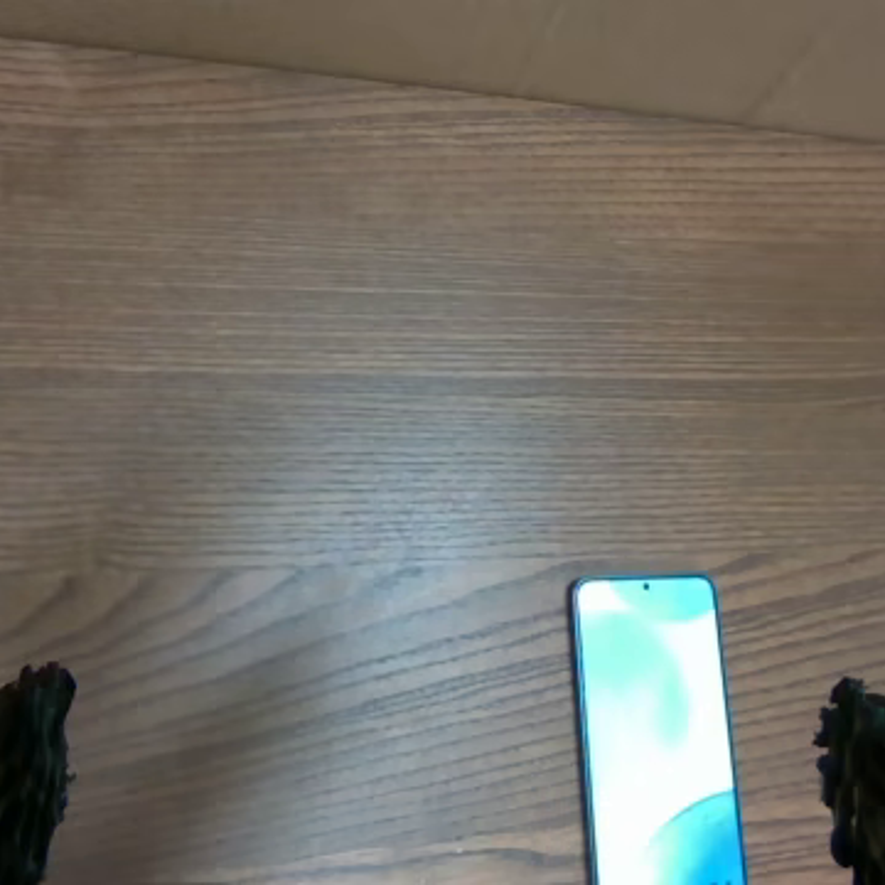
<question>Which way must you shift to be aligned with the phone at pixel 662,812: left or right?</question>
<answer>Right</answer>
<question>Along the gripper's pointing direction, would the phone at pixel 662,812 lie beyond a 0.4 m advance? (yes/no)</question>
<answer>No</answer>
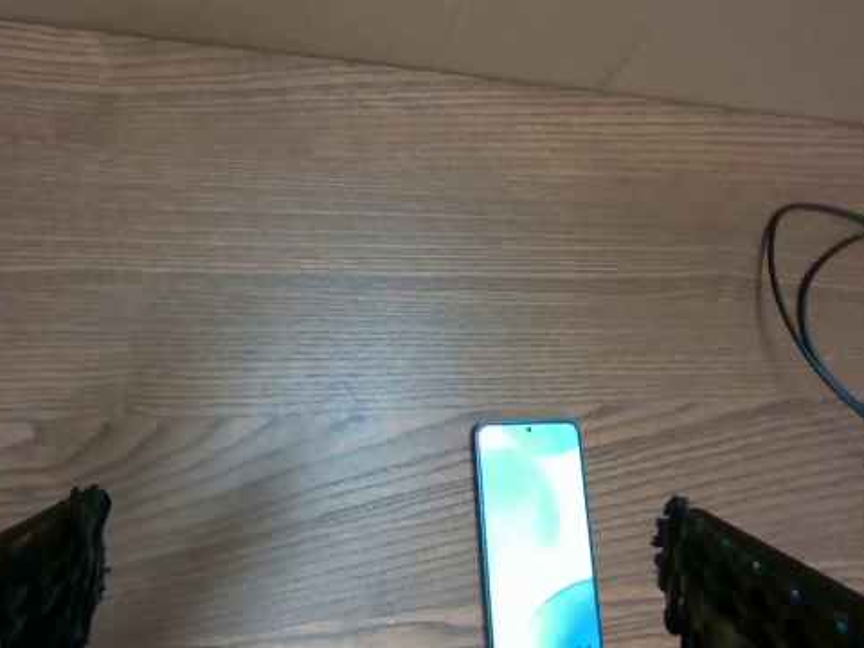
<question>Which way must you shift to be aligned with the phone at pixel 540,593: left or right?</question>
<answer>Right</answer>
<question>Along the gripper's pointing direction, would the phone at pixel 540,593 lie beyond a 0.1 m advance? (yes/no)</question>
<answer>Yes</answer>
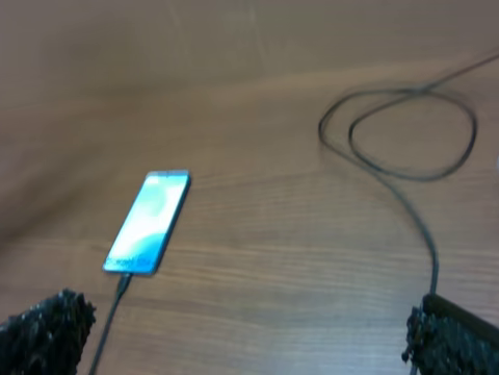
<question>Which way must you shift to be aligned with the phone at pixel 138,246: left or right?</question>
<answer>Left</answer>
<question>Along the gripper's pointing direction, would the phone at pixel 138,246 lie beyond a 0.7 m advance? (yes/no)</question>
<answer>No</answer>
